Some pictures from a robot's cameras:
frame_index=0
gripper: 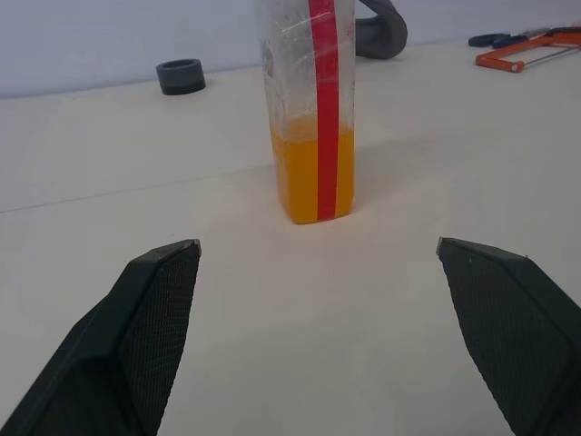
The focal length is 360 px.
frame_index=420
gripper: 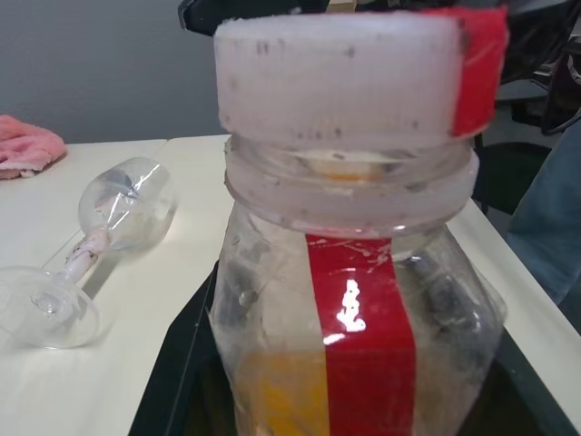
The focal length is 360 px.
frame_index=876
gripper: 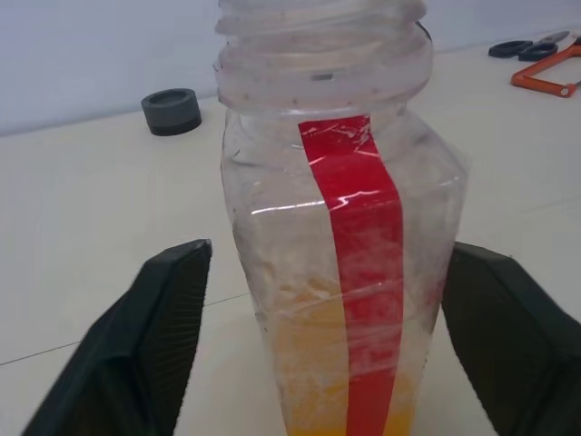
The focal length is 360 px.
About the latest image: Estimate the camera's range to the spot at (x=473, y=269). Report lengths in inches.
about 3.0 in
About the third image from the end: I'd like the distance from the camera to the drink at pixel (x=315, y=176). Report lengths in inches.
about 8.0 in
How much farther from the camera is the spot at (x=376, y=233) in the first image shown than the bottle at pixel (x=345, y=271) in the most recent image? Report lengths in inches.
5.6 in
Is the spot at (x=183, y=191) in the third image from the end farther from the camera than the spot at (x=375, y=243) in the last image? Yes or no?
yes
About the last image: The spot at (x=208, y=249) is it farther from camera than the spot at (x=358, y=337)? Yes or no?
yes
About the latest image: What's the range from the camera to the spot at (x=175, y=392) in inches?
about 2.8 in
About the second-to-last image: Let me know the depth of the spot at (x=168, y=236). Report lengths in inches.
about 13.5 in
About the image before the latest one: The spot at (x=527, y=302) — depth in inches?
about 10.1 in
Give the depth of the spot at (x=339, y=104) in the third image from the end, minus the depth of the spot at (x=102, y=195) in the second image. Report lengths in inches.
-4.2 in
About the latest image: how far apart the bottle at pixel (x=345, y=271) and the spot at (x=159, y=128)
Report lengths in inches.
about 15.4 in
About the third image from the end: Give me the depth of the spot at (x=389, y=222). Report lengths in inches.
about 8.6 in
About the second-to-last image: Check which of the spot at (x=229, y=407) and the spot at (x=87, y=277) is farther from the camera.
the spot at (x=87, y=277)
